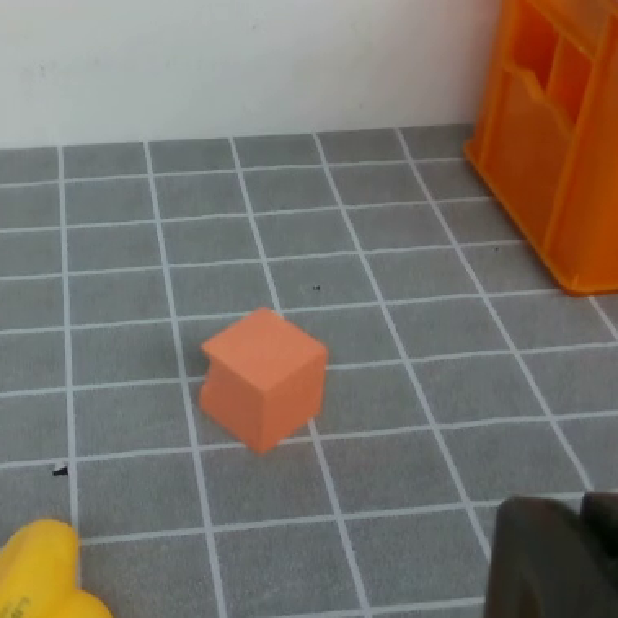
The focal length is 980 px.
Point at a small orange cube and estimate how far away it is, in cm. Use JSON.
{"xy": [263, 377], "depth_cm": 38.0}
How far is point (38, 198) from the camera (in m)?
0.544
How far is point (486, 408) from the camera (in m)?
0.419
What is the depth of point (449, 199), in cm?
54.2
